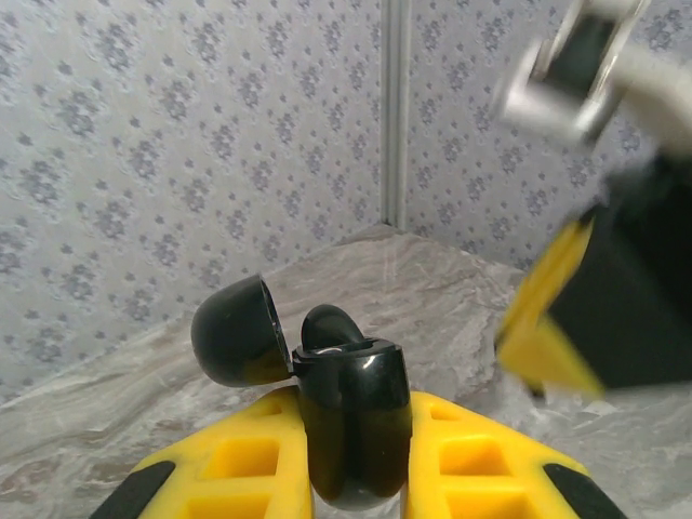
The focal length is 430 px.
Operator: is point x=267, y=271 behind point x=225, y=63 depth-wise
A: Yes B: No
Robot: A: Yes
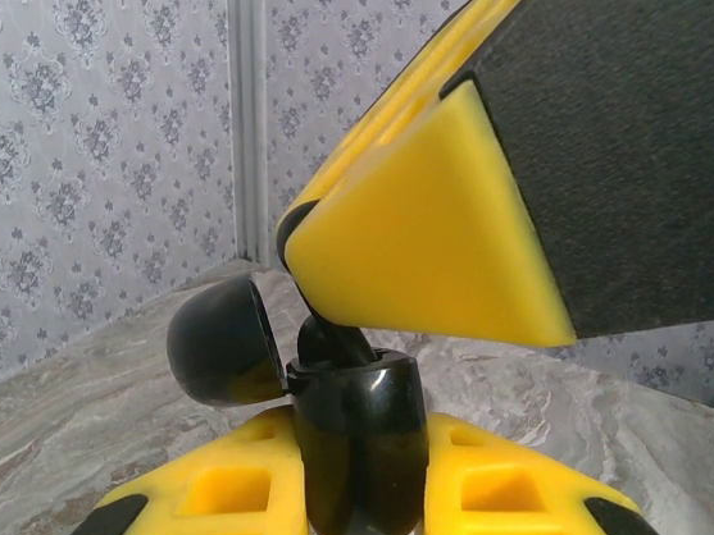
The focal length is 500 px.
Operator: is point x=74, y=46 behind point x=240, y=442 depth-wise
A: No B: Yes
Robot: B: Yes
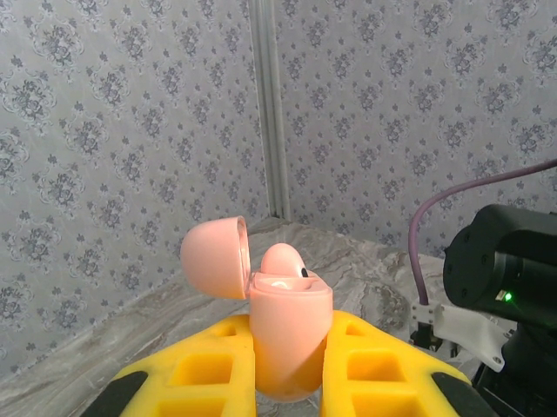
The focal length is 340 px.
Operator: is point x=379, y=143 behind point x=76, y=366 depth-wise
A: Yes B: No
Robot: A: Yes
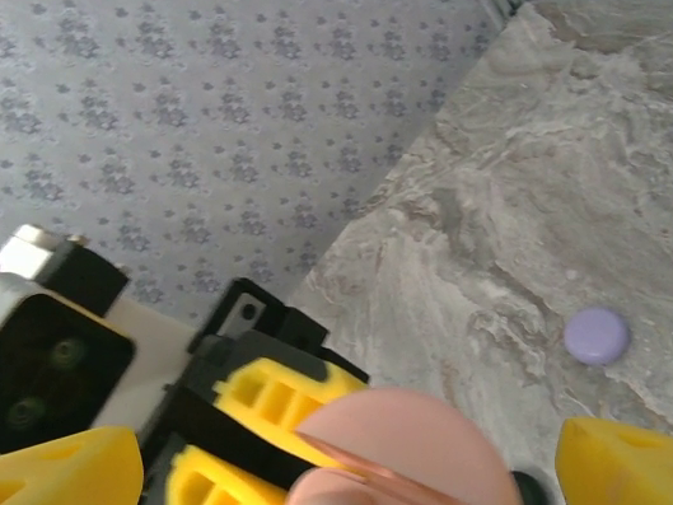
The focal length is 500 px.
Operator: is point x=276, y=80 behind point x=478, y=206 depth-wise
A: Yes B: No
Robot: A: Yes
